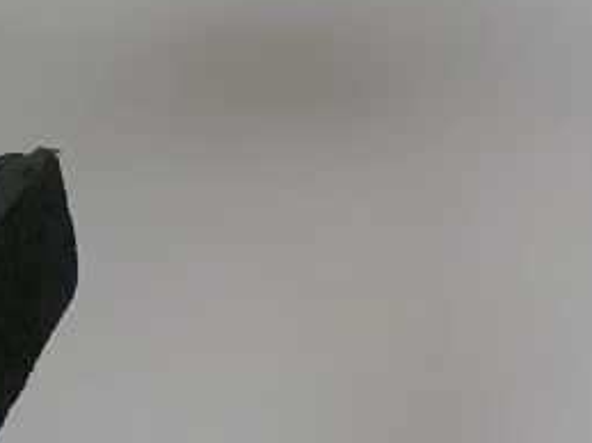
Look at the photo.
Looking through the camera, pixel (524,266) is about 44 cm away.
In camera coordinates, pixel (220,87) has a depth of 49 cm.
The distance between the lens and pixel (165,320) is 46 cm.
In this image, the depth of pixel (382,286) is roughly 45 cm.
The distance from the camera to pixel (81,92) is 50 cm.
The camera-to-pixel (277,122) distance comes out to 48 cm.
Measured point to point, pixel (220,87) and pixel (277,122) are 4 cm apart.
